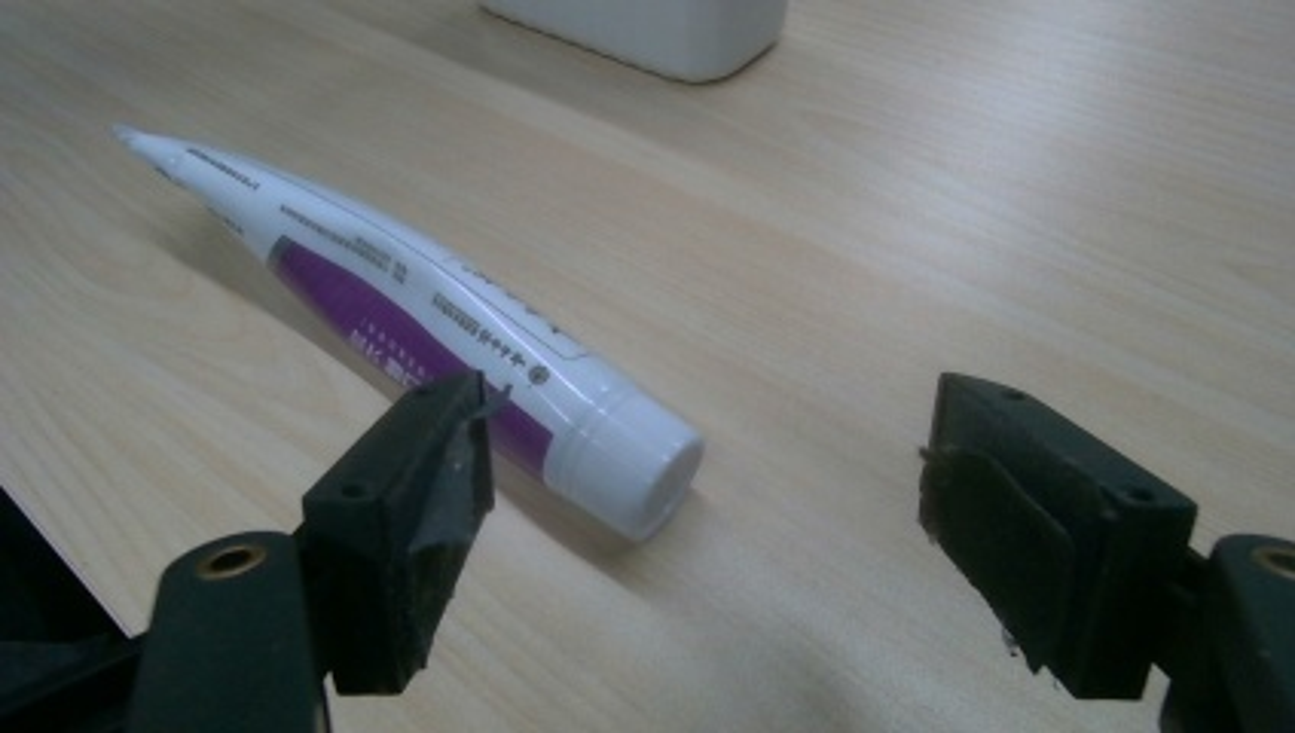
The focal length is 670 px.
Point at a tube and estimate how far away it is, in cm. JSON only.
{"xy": [410, 303], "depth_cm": 16.0}
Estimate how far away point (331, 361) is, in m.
0.185
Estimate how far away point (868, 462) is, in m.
0.163
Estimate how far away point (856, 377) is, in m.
0.179
